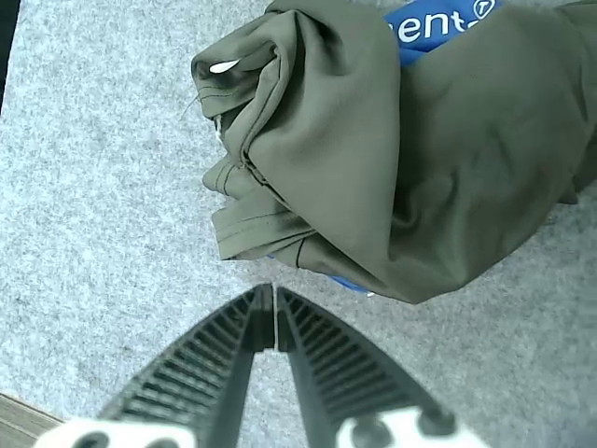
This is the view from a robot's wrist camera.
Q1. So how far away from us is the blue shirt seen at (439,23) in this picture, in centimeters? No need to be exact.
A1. ~22cm.

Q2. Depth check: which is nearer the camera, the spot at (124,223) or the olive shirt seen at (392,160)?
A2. The olive shirt seen at (392,160).

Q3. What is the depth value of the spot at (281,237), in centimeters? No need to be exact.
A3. ~23cm.

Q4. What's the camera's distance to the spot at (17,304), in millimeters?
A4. ~351mm.

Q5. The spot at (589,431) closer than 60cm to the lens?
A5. Yes.

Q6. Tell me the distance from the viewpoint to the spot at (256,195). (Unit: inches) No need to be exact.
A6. ~10in.

